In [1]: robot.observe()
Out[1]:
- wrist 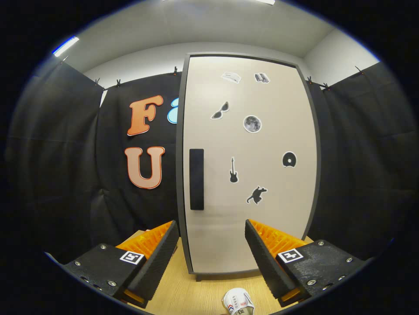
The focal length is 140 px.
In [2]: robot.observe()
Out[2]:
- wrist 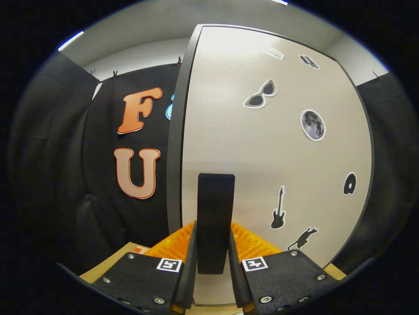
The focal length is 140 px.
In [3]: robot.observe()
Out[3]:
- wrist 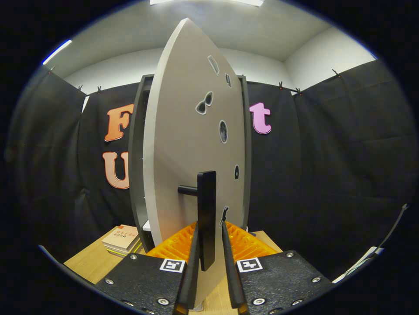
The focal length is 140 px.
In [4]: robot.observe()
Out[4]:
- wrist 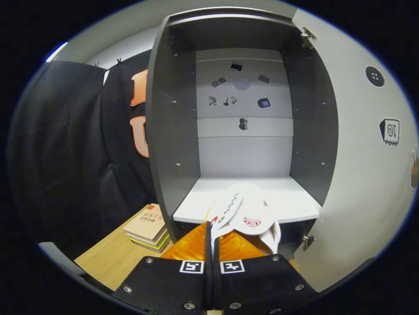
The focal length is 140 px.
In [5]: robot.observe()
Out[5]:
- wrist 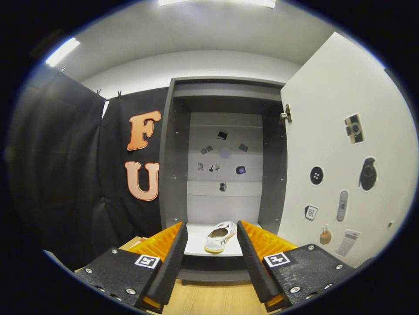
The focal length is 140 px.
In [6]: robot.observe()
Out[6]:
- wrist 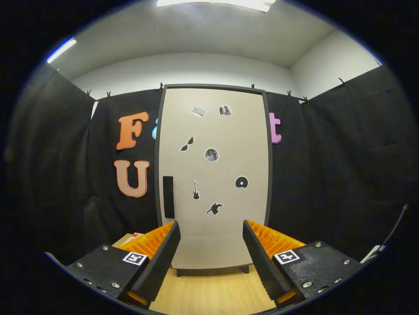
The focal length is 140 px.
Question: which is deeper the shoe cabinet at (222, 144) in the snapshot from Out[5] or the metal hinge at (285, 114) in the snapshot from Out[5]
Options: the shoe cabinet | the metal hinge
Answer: the shoe cabinet

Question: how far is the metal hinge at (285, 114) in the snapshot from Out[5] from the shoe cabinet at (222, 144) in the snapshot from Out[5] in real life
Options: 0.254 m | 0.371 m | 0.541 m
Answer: 0.371 m

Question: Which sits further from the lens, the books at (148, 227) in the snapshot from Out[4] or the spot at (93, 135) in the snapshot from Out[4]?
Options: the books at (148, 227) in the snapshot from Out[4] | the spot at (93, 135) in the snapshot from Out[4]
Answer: the spot at (93, 135) in the snapshot from Out[4]

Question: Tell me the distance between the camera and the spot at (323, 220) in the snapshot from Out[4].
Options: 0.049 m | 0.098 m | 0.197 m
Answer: 0.197 m

